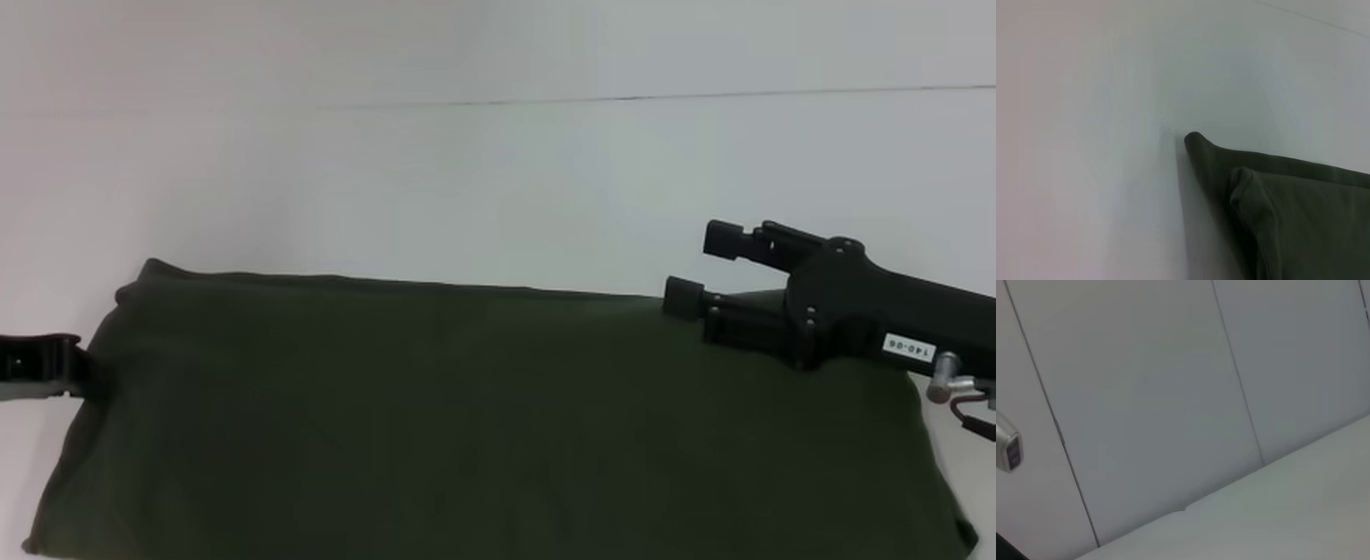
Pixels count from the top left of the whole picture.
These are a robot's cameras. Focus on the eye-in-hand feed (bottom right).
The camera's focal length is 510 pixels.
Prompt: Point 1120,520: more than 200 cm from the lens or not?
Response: No.

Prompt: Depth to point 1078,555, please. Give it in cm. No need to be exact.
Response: Point 1078,555 sits 88 cm from the camera.

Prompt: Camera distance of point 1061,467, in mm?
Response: Point 1061,467 appears at a camera distance of 873 mm.

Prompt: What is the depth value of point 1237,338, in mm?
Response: The range from the camera to point 1237,338 is 1035 mm.

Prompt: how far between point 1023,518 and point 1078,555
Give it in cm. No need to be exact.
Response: As the crow flies, point 1023,518 to point 1078,555 is 12 cm.

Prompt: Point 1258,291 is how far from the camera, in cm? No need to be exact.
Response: In camera coordinates, point 1258,291 has a depth of 105 cm.

